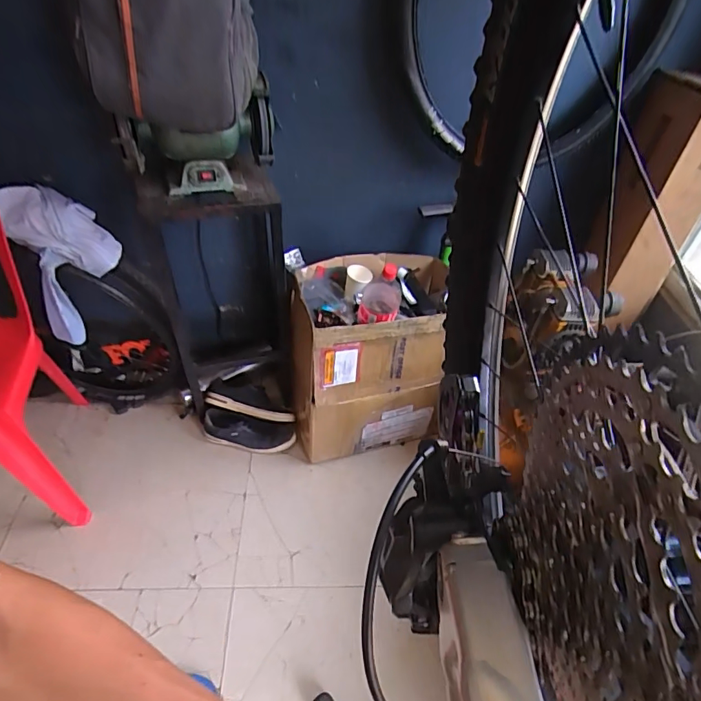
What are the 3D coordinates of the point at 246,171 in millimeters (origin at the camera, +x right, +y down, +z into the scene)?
(-227, -385, 1104)

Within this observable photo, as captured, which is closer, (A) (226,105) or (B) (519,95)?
(B) (519,95)

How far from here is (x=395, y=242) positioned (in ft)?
4.279

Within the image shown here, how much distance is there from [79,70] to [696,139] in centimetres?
120.8

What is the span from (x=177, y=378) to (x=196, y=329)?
166mm

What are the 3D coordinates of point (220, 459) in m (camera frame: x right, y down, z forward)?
(-0.375, 0.321, 1.362)

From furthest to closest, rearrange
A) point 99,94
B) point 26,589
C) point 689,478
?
1. point 99,94
2. point 26,589
3. point 689,478

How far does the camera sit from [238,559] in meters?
1.174

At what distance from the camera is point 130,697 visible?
29.5 cm

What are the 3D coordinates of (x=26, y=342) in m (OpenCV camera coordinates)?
(-0.778, -0.011, 1.177)

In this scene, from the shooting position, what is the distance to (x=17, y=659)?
283 mm

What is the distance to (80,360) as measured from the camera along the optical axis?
1.513m

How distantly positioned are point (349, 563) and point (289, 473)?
1.017 ft

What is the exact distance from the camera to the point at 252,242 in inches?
52.48

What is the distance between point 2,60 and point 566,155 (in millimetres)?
1201

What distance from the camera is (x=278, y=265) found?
4.088 ft

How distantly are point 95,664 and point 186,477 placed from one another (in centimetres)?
108.2

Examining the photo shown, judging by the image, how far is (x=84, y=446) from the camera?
1.394 m

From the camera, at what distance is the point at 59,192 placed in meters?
1.166

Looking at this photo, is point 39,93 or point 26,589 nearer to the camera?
point 26,589

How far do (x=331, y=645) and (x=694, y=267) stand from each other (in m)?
1.378

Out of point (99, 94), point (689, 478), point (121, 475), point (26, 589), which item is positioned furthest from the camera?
point (121, 475)
